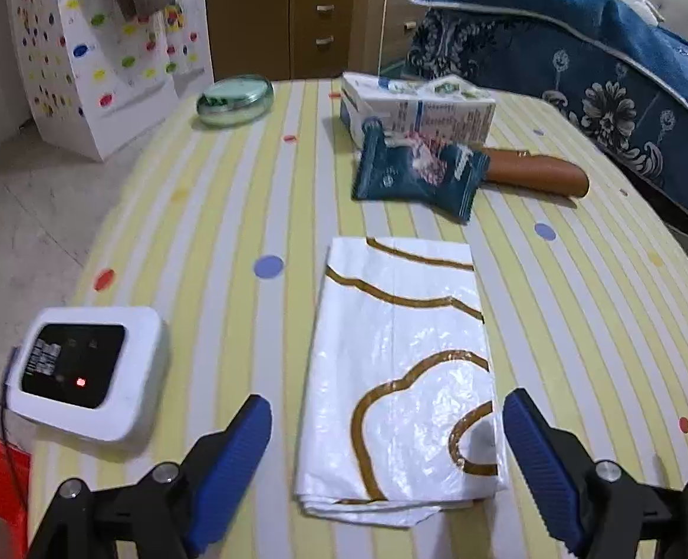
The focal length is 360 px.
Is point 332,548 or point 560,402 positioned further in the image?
point 560,402

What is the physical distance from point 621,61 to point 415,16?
150.8 cm

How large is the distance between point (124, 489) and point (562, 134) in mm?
417

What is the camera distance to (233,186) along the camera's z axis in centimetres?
22.1

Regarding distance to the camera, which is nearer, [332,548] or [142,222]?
[332,548]

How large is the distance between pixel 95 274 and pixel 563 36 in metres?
0.596

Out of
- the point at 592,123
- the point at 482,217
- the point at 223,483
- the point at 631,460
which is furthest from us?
the point at 592,123

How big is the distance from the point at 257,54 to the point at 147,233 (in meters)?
1.339

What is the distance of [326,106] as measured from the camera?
303 mm

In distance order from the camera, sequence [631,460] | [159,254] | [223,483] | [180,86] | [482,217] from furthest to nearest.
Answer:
1. [180,86]
2. [482,217]
3. [159,254]
4. [631,460]
5. [223,483]

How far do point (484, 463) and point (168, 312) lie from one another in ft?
0.493

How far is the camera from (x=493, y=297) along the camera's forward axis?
6.49 inches

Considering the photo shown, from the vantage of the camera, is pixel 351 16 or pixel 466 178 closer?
pixel 466 178

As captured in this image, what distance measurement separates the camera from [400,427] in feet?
0.389

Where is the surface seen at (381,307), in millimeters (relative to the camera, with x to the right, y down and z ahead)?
(15, 12, 151)

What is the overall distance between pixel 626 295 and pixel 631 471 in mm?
108

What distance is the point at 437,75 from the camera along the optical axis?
1.673 feet

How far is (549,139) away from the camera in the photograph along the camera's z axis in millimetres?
289

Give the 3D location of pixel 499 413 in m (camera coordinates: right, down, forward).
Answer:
(0.060, 0.052, 0.125)

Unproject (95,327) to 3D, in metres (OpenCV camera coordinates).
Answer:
(-0.110, 0.018, 0.131)

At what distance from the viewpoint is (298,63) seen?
1200mm

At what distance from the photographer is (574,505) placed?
5.5cm

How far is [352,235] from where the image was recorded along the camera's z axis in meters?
0.190
